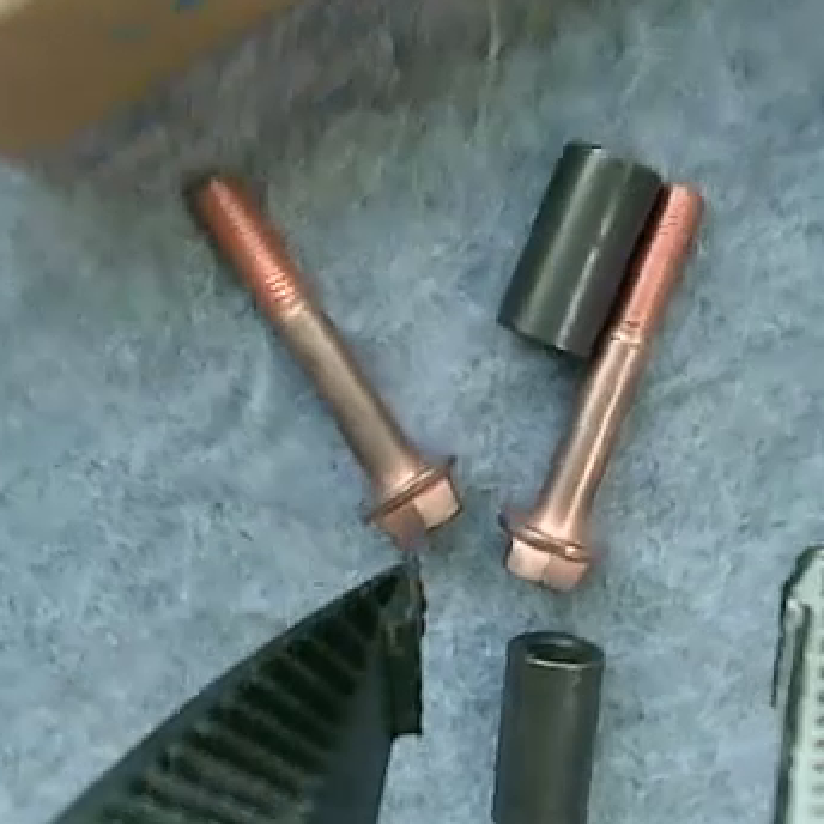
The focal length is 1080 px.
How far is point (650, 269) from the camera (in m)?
0.185
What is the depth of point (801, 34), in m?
0.187
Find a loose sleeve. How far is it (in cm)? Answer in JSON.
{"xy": [552, 736], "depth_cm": 18.9}
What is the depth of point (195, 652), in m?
0.207
